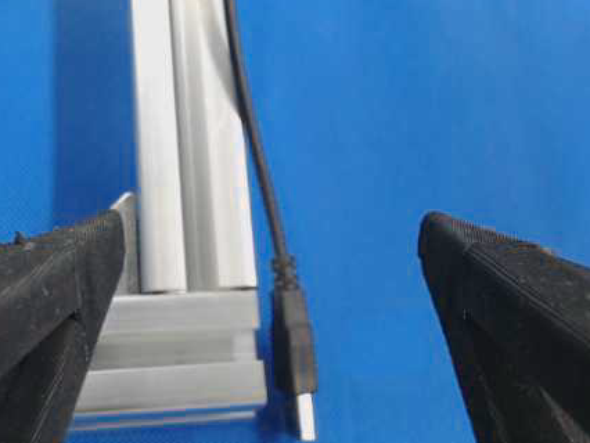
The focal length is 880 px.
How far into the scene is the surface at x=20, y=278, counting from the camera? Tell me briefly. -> 10.9 cm or so.
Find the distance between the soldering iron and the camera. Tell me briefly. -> I can't tell, because I don't see any soldering iron.
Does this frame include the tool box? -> No
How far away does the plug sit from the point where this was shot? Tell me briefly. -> The plug sits about 23.7 cm away.
